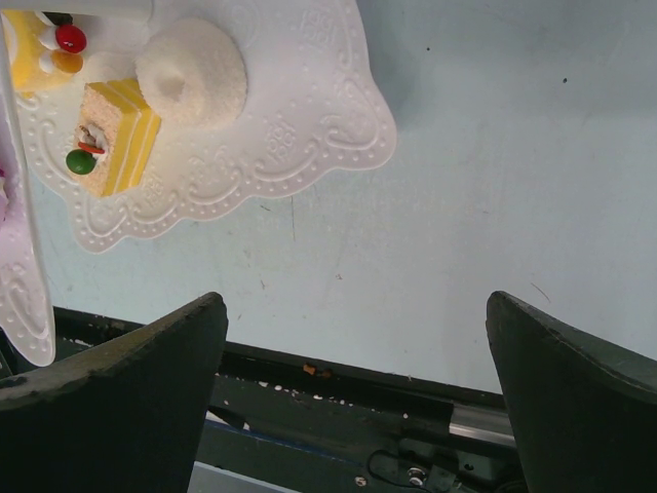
Q: Which side of the frame, right or left, is free of the donut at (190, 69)?
A: right
Q: To look directly at the donut, should a person facing the camera head-on turn left or right?
A: right
Q: If the right half of the photo were blacked out, could you still see the yellow cake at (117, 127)?
A: yes
